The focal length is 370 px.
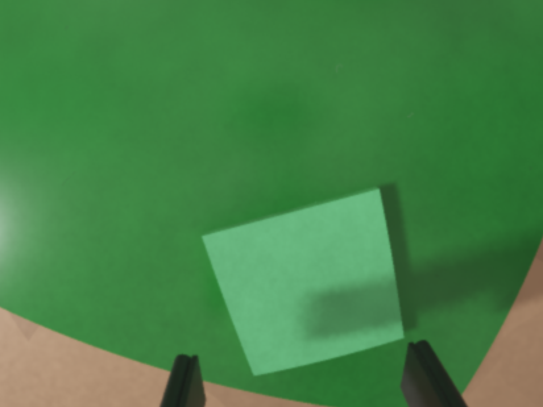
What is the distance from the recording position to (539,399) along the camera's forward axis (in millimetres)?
173

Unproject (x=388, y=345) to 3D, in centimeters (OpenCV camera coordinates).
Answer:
(5.4, 6.5, 15.8)

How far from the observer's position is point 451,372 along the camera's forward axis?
163 millimetres

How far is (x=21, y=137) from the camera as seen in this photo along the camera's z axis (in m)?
0.136

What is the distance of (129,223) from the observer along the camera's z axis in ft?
0.474

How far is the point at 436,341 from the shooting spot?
158 mm

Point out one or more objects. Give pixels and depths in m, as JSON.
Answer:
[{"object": "tile", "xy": [309, 281], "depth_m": 0.145}]

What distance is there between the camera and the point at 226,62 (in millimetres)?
130

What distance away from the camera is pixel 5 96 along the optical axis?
13.1 centimetres

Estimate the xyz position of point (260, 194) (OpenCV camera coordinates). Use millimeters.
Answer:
(-4, -3, 142)

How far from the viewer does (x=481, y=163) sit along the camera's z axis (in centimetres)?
13.9
